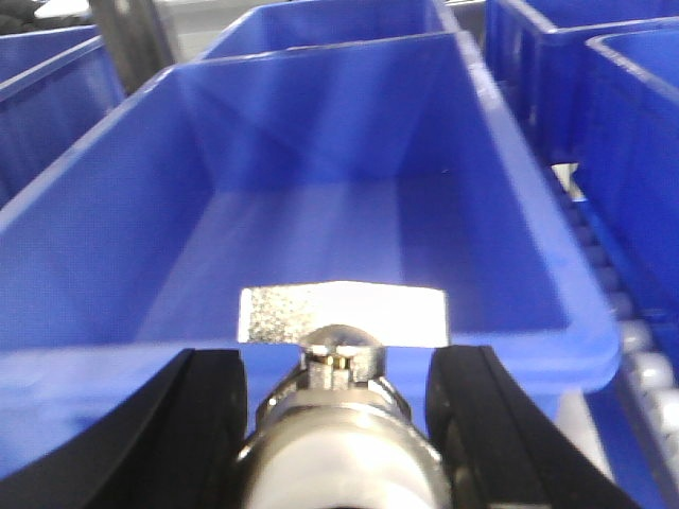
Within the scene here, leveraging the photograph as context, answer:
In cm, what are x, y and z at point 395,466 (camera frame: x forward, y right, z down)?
(8.6, 1.1, 3.9)

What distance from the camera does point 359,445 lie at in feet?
0.295

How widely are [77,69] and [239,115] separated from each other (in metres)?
0.301

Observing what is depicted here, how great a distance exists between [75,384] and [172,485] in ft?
0.566

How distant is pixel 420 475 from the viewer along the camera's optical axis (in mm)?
85

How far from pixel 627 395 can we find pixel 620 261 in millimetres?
147

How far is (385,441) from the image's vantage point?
0.091 metres

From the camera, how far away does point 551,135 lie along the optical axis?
2.016 ft

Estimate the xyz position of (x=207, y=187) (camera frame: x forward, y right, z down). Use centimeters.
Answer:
(63.9, -14.6, -5.4)

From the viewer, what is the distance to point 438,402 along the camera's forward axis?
3.72 inches

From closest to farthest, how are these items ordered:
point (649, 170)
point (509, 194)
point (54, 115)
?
point (509, 194), point (649, 170), point (54, 115)

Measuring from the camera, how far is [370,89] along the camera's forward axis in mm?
606

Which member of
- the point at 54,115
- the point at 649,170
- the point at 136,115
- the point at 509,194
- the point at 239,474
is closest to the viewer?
the point at 239,474

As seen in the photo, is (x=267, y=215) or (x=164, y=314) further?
(x=267, y=215)

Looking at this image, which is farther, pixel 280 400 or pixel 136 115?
pixel 136 115

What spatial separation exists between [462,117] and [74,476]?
51.9 cm

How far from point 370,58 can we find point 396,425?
0.558m

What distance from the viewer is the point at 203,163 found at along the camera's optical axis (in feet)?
2.110

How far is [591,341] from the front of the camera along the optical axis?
20.0 cm

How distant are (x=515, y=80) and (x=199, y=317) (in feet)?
1.728

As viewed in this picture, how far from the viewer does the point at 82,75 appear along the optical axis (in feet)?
2.555

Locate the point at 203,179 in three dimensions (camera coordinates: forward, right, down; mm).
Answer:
(633, -150, -62)
